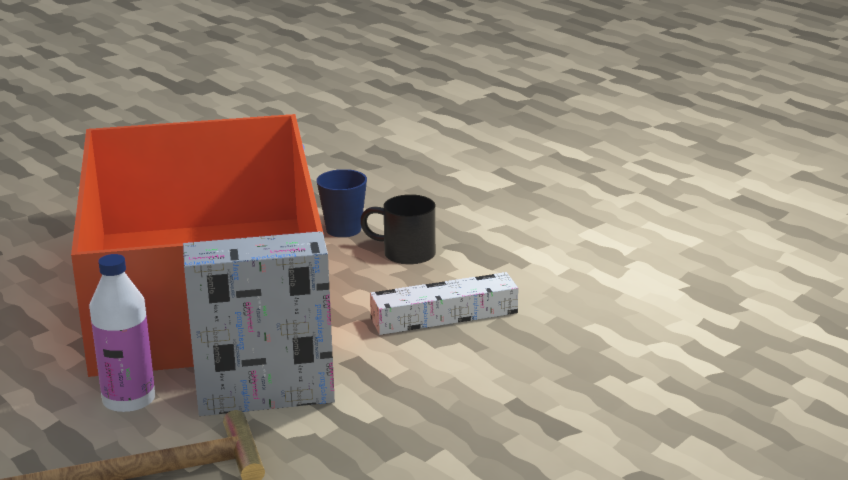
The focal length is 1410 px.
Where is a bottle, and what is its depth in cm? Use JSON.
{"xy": [121, 339], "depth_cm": 163.4}
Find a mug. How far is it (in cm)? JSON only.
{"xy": [405, 228], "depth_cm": 198.0}
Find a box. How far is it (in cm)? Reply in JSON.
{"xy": [443, 303], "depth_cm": 183.7}
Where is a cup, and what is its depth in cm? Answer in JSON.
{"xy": [342, 201], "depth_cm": 204.8}
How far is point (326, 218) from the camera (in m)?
2.08
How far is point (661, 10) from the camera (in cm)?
304.2
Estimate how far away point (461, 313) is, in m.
1.85
